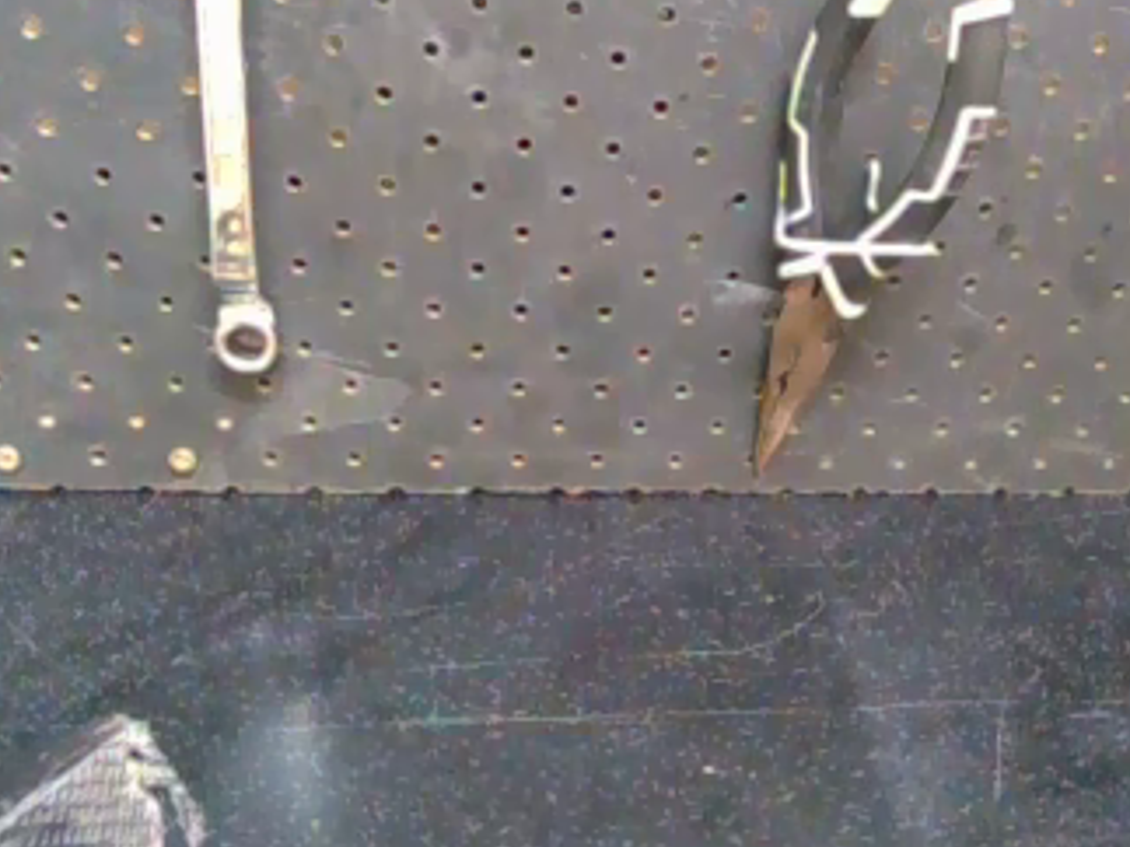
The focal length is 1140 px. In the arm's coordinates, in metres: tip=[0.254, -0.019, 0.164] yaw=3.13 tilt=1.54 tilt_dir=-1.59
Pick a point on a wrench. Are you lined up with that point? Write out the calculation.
Wrench: at (215, 43)
Going straight down, the gripper lands: below the picture
Error right in the picture ≈ -0.139 m
Error up in the picture ≈ 0.230 m
Picture right, in the arm's axes = (cos(yaw), sin(yaw)) = (cos(3.13), sin(3.13)) = (-1.000, 0.012)
Picture up, in the arm's axes = (-sin(yaw), cos(yaw)) = (-0.012, -1.000)
Move = error right × picture right + error up × picture up = -0.139 × (-1.000, 0.012) + 0.230 × (-0.012, -1.000) = (0.136, -0.232) m
Goal = tip + move = (0.254, -0.019) + (0.136, -0.232) = (0.390, -0.251) m
Distance to move = √(0.136² + (-0.232)²) = 0.269 m
Lined up (within 0.02 m)? 0.269 ≥ 0.02, so no
